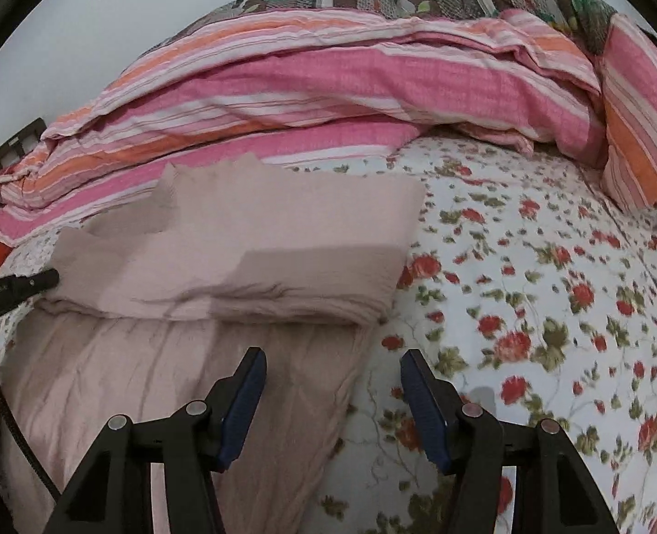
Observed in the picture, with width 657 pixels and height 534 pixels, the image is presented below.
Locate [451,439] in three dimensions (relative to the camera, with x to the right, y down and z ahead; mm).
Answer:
(33, 46, 60)

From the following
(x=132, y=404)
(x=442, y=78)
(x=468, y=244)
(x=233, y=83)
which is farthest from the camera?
(x=233, y=83)

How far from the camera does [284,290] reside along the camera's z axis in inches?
5.60

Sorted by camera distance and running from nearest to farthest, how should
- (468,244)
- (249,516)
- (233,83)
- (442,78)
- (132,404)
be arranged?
(249,516)
(132,404)
(468,244)
(442,78)
(233,83)

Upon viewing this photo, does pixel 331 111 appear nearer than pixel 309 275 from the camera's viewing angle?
No

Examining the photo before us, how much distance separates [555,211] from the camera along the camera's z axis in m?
0.20

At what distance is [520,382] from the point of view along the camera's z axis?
0.323 ft

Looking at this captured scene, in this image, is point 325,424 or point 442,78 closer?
point 325,424

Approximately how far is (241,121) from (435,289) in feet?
1.10

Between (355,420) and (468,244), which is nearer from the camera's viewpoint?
(355,420)

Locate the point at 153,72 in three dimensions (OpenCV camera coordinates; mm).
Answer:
(-265, -301, 292)

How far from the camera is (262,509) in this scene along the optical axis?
0.07 metres

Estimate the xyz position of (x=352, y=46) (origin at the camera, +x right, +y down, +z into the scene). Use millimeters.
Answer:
(27, -274, 270)

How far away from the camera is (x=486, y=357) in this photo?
4.42 inches

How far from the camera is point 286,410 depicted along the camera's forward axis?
105 millimetres

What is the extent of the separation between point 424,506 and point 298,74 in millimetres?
389

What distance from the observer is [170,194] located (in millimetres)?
288

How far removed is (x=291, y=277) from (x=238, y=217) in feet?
0.33

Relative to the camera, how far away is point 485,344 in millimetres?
117

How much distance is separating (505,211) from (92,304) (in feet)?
1.09

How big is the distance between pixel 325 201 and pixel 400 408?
0.530 ft

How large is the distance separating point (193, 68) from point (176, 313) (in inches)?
13.65

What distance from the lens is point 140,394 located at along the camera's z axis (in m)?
0.11
